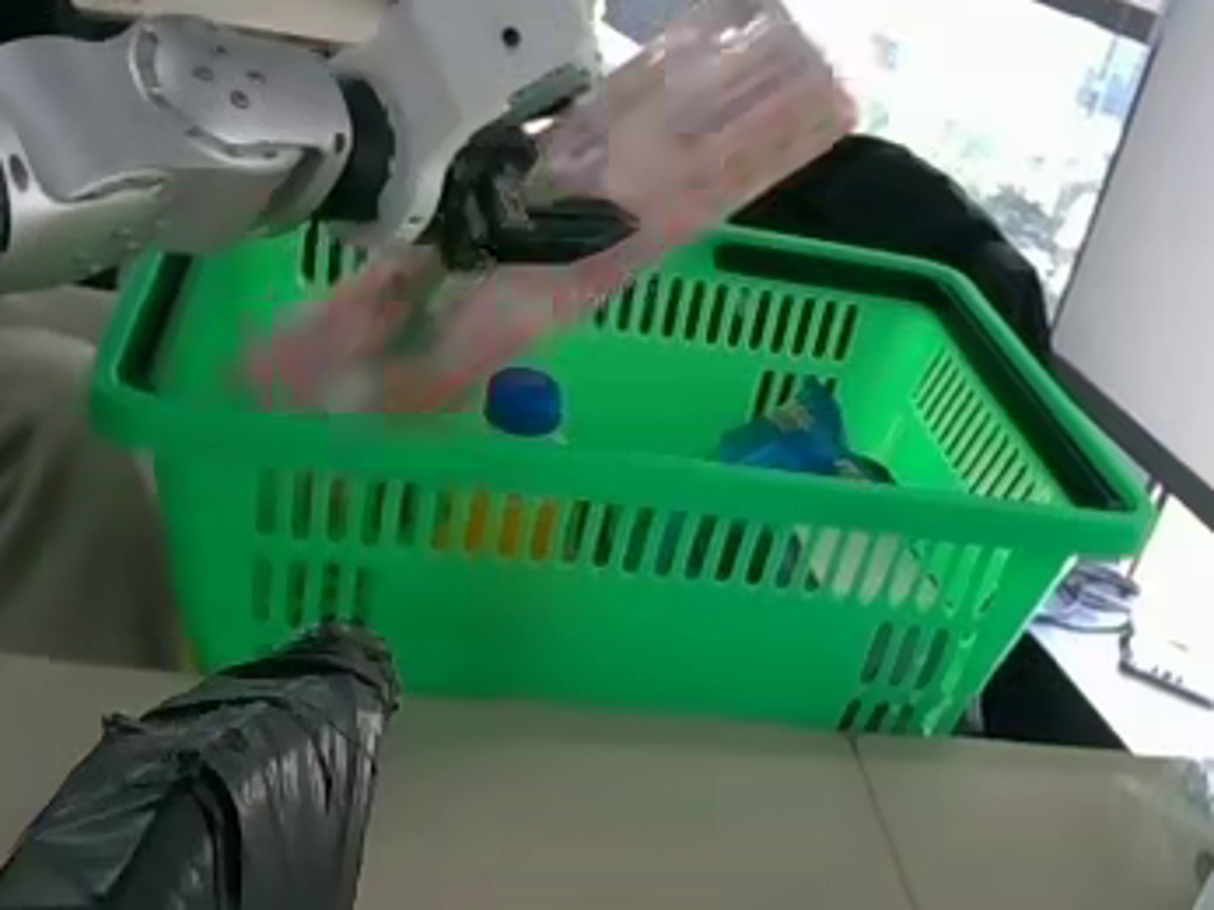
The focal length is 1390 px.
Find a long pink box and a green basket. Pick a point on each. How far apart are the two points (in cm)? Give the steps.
Long pink box: at (652, 127), depth ≈ 50.1 cm
Green basket: at (652, 561), depth ≈ 53.4 cm
Offset across the image ≈ 15.7 cm
Depth offset = 53.4 - 50.1 = 3.3 cm
Straight-line distance = √(offset across the image² + depth offset²) = √(15.7² + 3.3²) = 16.0 cm
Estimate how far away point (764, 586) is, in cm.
54.8
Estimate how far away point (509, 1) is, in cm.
42.9
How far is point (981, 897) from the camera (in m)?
0.522
